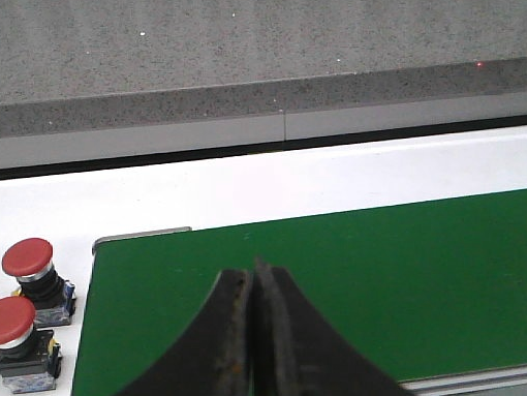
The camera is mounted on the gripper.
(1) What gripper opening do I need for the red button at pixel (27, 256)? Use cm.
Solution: About 3.6 cm
